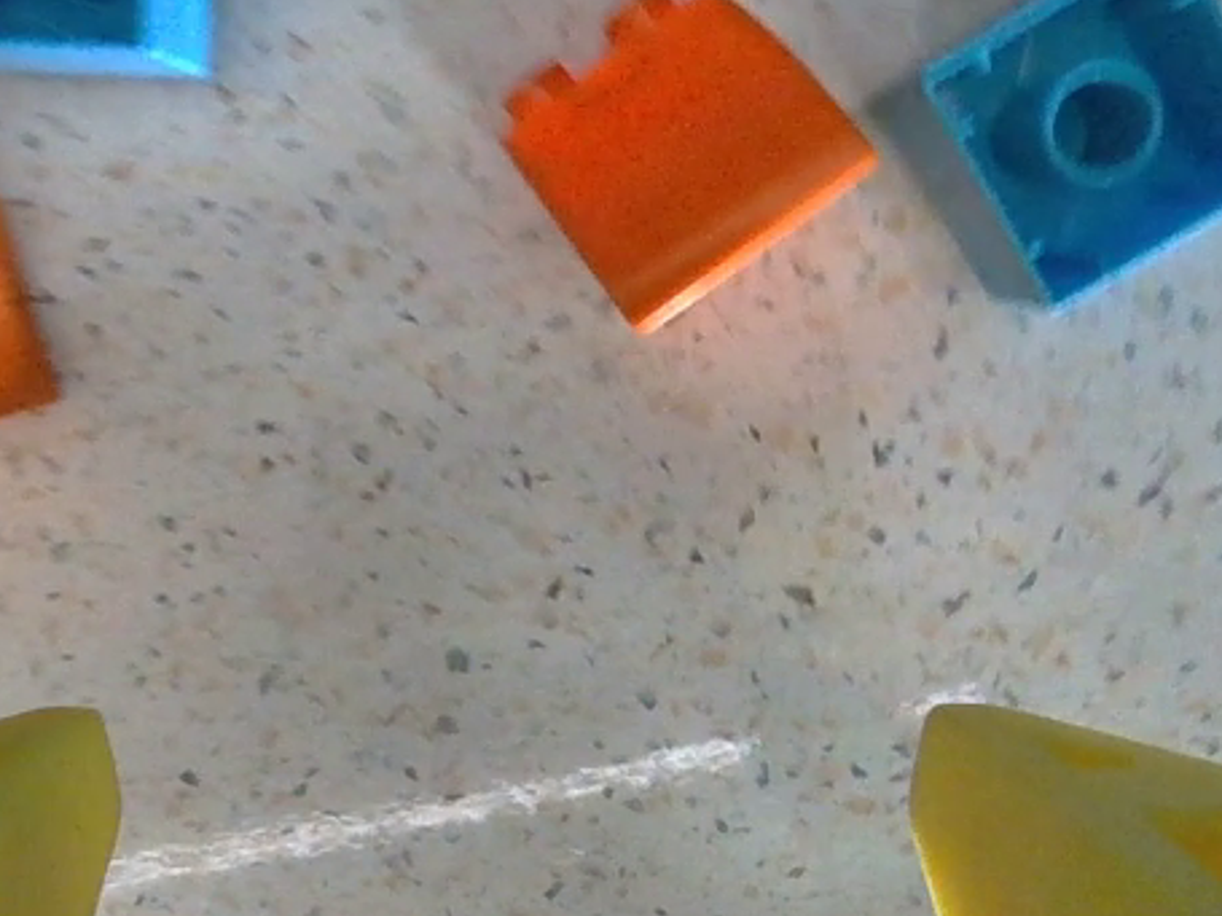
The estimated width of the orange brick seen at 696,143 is 3.2 cm.
